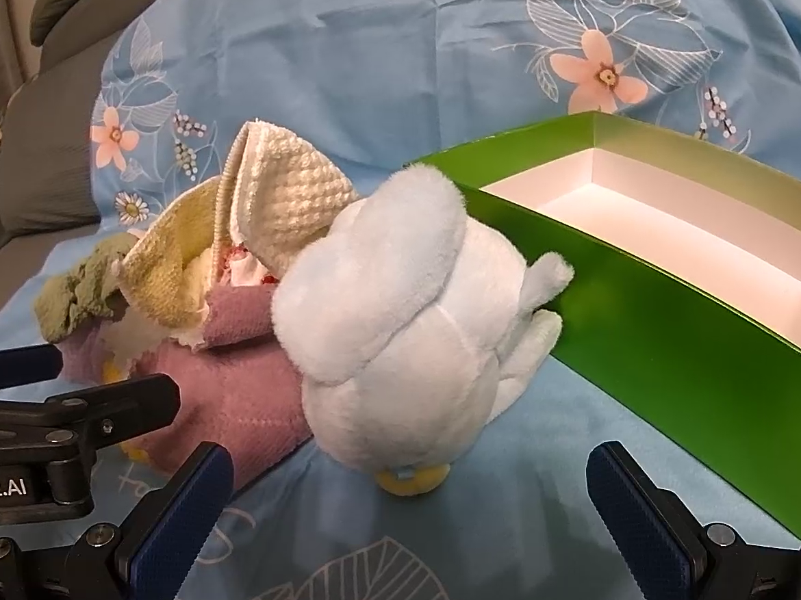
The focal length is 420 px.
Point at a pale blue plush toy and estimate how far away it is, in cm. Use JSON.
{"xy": [409, 334], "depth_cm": 12.2}
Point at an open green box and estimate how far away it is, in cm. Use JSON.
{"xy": [723, 347], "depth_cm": 11.2}
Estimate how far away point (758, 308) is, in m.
0.200
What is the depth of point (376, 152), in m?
0.391
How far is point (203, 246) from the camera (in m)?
0.193
